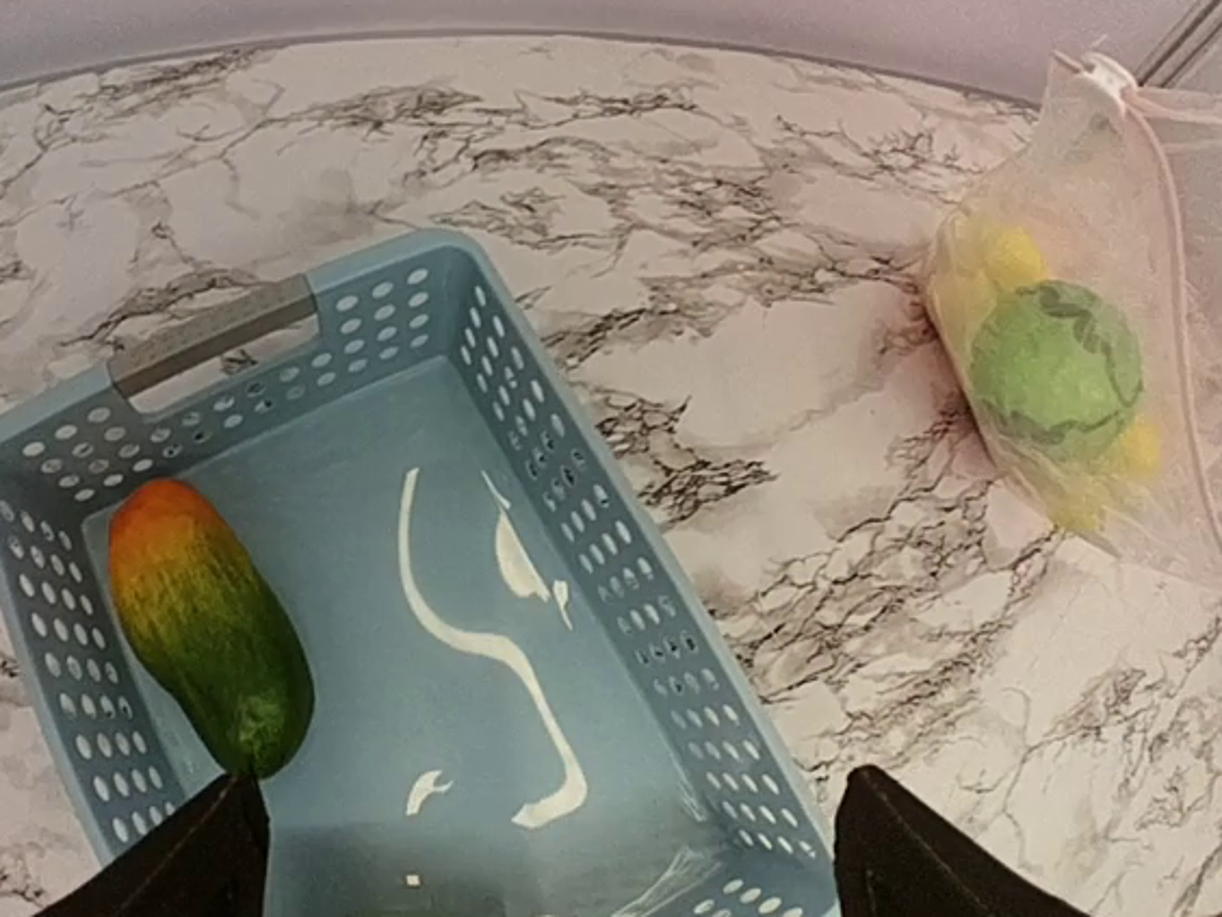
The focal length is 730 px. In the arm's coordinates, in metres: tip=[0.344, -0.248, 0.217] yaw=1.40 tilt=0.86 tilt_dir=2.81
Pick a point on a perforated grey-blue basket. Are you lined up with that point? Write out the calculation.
Perforated grey-blue basket: pixel (551, 449)
Spot straight below the gripper: (460, 769)
Offset right in the picture: about 0.028 m
Offset up in the picture: about 0.119 m
Picture right, in the arm's axes = (cos(yaw), sin(yaw)) = (cos(1.40), sin(1.40)) = (0.170, 0.985)
Picture up, in the arm's axes = (-sin(yaw), cos(yaw)) = (-0.985, 0.170)
Move = offset right * picture right + offset up * picture up = 0.028 * (0.170, 0.985) + 0.119 * (-0.985, 0.170) = (-0.112, 0.048) m
New position = tip + move = (0.344, -0.248) + (-0.112, 0.048) = (0.232, -0.200) m
Length of the move = sqrt((-0.112)^2 + 0.048^2) = 0.122 m
Lined up (within 0.02 m)? 0.122 >= 0.02, so no
